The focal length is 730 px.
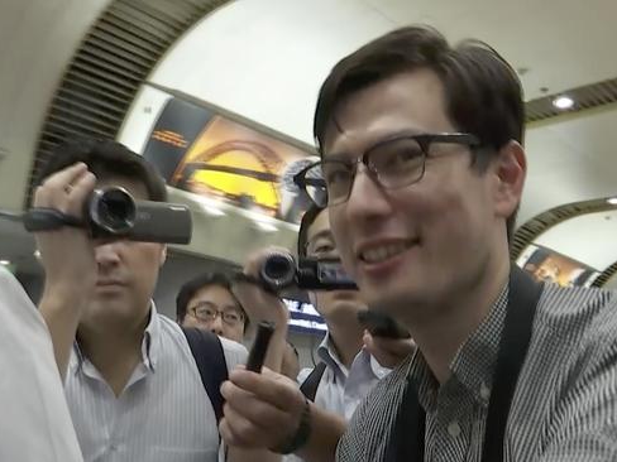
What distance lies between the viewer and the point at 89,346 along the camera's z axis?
184 centimetres

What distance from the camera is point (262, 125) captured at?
755 cm

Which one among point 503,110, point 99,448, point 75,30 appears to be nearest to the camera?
point 503,110

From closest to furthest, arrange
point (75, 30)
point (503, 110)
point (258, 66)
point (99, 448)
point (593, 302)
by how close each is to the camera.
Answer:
point (593, 302) → point (503, 110) → point (99, 448) → point (75, 30) → point (258, 66)

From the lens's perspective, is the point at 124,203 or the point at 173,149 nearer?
the point at 124,203

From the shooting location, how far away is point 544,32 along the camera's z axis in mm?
6666

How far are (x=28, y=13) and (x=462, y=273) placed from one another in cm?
506

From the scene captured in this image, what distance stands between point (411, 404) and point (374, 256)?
0.30m

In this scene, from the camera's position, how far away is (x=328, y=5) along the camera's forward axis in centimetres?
614

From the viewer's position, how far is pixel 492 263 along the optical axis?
1.18 metres

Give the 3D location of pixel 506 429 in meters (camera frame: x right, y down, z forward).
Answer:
(0.28, 0.28, 1.01)

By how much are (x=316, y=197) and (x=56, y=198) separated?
1.65 ft

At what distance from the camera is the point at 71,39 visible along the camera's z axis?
5.72 meters

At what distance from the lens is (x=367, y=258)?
118 cm

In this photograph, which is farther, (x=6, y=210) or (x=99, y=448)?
(x=6, y=210)

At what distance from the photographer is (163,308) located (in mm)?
7930

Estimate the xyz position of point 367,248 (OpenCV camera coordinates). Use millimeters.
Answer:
(95, 28, 1173)

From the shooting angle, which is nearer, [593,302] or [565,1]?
[593,302]

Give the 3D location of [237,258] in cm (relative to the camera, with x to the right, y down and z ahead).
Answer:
(-79, 30, 810)

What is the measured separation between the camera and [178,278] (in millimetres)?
7969

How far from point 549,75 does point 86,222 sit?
697cm

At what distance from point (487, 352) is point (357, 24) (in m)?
5.67

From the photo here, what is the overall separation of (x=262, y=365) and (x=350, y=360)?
74 cm
